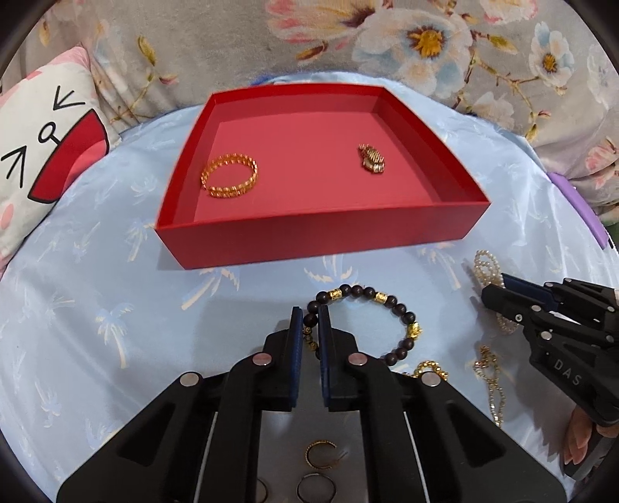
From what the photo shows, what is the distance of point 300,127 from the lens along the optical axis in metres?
0.273

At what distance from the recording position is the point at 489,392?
0.331 feet

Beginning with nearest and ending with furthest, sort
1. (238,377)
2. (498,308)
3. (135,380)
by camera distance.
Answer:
1. (238,377)
2. (135,380)
3. (498,308)

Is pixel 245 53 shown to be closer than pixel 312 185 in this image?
No

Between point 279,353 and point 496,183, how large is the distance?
339 millimetres

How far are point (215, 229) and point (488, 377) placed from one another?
19.9cm

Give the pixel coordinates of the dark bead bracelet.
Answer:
[389, 303]

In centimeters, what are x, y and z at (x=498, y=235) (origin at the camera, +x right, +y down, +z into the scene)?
(19.8, -1.7, 19.0)

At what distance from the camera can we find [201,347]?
12.3 cm

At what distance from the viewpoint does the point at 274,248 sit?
6.04 inches

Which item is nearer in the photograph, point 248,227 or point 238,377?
point 238,377

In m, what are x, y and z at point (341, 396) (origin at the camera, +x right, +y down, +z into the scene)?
(0.009, 0.043, 0.061)

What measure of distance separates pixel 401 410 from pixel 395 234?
130mm

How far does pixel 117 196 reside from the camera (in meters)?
0.216

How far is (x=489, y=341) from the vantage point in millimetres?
125

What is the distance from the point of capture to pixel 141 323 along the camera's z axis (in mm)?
127

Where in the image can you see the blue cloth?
[97, 310]

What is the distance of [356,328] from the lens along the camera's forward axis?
0.136 m

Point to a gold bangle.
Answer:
(228, 180)

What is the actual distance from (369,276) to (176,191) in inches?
6.02
